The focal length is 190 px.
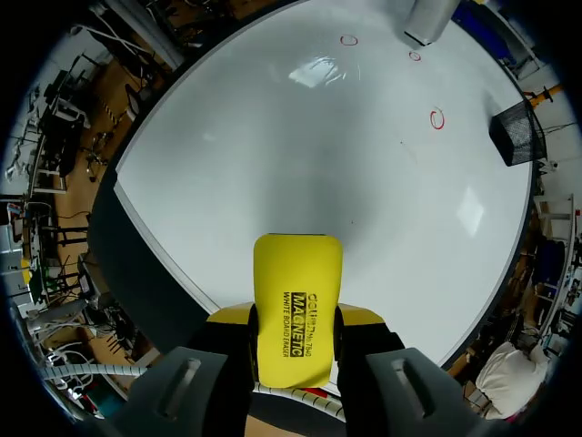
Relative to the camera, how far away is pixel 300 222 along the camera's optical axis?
179 mm

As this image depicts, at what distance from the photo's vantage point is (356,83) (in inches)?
6.76

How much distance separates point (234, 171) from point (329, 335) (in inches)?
6.53

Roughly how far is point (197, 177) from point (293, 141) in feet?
0.355

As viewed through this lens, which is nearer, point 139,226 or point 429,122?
point 429,122

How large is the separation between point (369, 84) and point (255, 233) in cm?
21.5

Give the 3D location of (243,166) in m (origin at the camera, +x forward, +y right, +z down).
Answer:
(0.181, -0.052, -0.057)

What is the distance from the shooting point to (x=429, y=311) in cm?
17.2

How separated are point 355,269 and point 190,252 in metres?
0.174

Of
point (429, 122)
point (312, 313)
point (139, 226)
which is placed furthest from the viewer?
point (139, 226)

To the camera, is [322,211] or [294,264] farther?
[322,211]

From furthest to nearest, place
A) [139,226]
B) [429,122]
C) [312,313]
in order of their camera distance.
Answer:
[139,226], [429,122], [312,313]

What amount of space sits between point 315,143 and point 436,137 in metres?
0.153

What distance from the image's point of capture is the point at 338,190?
0.176m

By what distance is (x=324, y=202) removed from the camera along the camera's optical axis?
6.97 inches

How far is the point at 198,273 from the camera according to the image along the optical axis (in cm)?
18.6

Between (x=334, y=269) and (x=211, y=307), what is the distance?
16.3 cm

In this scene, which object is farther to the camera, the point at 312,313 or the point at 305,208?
the point at 305,208

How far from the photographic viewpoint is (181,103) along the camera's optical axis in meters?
0.185

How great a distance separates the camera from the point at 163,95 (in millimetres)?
187

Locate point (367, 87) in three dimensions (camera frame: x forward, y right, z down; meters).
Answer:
(0.171, 0.084, -0.157)

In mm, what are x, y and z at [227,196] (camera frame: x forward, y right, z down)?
(182, -68, -27)

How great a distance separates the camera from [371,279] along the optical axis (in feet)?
0.577
